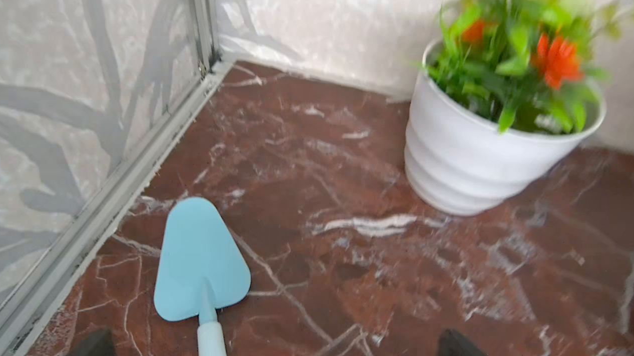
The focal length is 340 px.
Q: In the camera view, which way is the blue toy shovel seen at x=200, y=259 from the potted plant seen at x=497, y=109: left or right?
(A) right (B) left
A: B
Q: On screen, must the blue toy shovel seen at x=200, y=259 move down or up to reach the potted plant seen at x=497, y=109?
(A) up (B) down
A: A
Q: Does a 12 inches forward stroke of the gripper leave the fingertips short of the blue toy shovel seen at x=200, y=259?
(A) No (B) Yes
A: A
